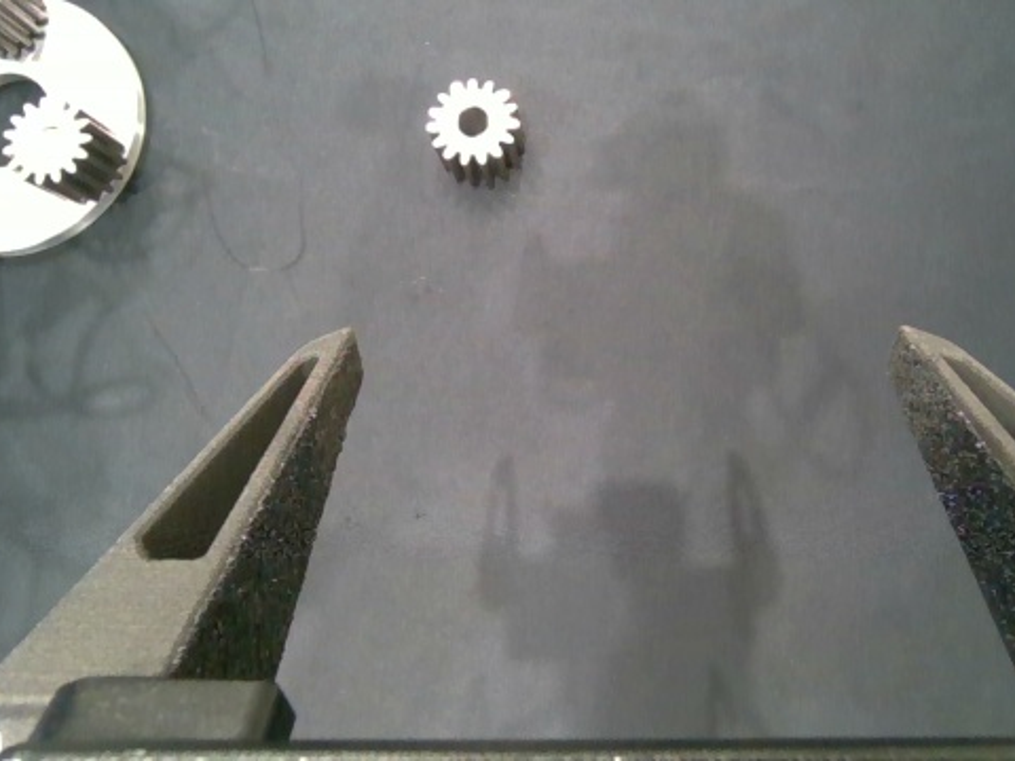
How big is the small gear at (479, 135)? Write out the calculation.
True size ≈ 4.6 cm
Edge pixels: (456, 81), (496, 176)
Size in pixels = √((496 − 456)² + (176 − 81)²) = 103 px
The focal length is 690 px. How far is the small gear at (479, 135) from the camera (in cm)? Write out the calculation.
Depth = focal length × true size ÷ size in pixels = 690 × 4.6 ÷ 103 = 30.8 cm
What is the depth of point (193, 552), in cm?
8.5
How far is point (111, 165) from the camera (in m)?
0.33
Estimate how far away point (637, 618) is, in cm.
30.6
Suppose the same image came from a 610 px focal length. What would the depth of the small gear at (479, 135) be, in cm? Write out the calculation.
Depth = focal length × true size ÷ size in pixels = 610 × 4.6 ÷ 103 = 27.2 cm
